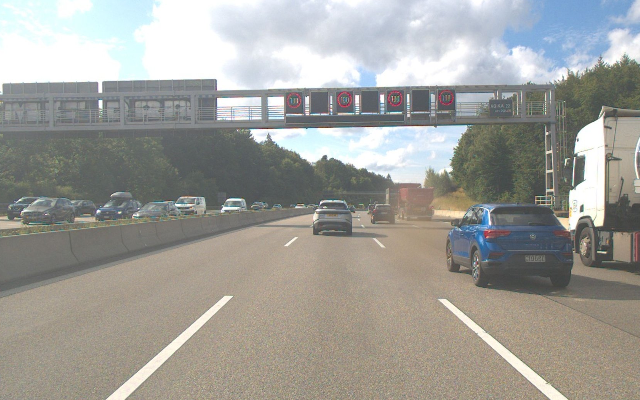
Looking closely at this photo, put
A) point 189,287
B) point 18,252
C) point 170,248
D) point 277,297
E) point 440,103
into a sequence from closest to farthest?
point 277,297
point 189,287
point 18,252
point 170,248
point 440,103

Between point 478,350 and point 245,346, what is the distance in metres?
2.46

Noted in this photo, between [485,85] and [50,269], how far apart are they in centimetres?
3937

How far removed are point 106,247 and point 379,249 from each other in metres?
8.82

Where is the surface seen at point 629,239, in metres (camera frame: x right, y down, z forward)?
(7.00, 0.86, 13.77)

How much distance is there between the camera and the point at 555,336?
23.8ft

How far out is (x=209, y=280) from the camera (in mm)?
12222

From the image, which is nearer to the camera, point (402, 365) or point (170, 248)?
point (402, 365)

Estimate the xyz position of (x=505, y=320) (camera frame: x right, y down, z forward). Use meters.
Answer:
(2.46, 1.52, 8.16)

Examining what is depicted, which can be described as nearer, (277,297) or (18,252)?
(277,297)

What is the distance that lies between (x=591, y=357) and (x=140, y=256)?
13.7m

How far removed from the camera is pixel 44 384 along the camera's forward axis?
5223 mm

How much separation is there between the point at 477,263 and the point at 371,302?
3060 mm

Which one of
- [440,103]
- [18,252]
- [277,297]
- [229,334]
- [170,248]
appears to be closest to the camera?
[229,334]

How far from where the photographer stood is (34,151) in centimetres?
7411

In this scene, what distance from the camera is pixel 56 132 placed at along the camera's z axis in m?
49.5

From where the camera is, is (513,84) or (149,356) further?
(513,84)

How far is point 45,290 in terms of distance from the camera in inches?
424

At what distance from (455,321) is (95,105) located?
46941mm

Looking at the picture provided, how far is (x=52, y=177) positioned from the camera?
75197mm

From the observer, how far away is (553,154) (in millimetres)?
46294

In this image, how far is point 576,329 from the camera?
754cm

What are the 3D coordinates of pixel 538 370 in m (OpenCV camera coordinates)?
(2.04, 1.52, 5.72)
